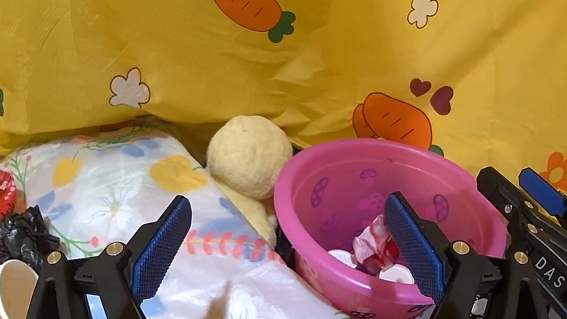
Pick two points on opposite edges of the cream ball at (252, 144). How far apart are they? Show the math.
Real span ≈ 12.5 cm
Endpoints: (230, 188), (266, 118)
Span in the image = √((266 - 230)² + (188 - 118)²) = 79 px
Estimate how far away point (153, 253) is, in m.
0.071
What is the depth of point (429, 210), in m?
0.290
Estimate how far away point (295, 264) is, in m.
0.221
